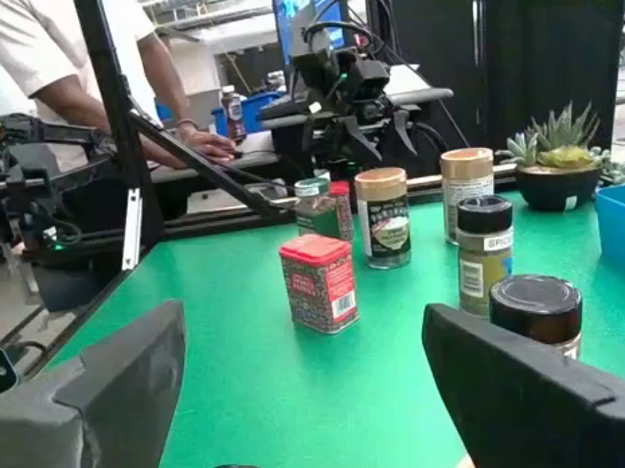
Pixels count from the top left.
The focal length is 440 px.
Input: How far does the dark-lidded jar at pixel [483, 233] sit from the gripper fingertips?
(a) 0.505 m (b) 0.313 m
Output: (b)
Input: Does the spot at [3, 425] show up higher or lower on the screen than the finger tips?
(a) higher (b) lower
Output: (b)
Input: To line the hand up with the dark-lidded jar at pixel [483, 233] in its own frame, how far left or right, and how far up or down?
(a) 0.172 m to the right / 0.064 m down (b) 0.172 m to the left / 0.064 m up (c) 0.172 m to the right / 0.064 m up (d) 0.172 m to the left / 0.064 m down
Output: (a)
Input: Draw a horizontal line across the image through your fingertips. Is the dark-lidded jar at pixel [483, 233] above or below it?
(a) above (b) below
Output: (a)
